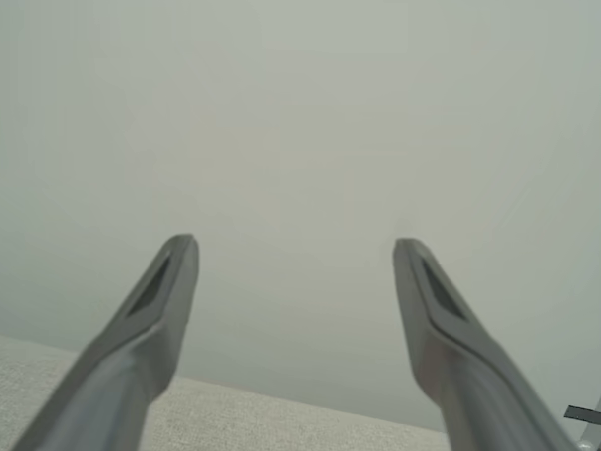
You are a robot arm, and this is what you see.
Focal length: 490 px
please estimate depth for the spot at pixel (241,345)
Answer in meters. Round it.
approx. 0.68m
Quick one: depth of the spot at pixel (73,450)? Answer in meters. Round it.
approx. 0.06m
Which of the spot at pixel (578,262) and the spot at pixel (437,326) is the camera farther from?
the spot at pixel (578,262)
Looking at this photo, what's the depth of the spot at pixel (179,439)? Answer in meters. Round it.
approx. 0.37m
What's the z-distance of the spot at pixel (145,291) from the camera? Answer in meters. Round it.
approx. 0.09m
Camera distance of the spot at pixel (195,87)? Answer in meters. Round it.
approx. 0.57m
